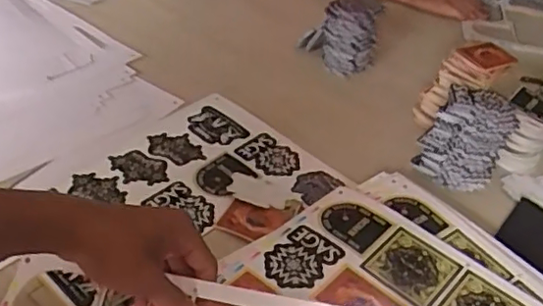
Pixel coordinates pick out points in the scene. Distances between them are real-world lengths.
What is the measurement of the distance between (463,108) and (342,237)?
8.36 inches

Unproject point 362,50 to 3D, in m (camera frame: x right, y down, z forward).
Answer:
(0.132, -0.148, 0.864)

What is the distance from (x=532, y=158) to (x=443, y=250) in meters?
0.220

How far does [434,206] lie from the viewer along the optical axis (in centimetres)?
64.0

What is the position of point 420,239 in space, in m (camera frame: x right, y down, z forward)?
(0.148, 0.086, 0.593)

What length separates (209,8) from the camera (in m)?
0.947

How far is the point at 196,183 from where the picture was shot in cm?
68.2

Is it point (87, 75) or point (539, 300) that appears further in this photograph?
point (87, 75)

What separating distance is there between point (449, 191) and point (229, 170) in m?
0.261

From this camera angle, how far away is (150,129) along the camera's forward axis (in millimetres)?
745

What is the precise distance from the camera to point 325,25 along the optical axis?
2.783 ft

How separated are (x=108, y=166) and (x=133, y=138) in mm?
58

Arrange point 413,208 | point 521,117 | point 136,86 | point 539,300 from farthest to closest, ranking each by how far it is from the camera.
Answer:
point 136,86 → point 521,117 → point 413,208 → point 539,300

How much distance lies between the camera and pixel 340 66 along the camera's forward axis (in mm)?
870

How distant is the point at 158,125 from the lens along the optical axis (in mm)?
750

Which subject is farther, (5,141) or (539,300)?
(5,141)

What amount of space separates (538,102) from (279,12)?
1.521ft

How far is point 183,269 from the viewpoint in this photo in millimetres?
460

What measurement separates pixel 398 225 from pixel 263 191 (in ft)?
0.510

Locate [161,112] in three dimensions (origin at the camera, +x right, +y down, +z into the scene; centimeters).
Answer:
(-14.2, -5.3, 77.4)

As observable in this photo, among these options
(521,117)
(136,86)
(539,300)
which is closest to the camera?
(539,300)

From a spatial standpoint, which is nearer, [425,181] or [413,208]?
[413,208]

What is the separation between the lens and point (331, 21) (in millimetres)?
833
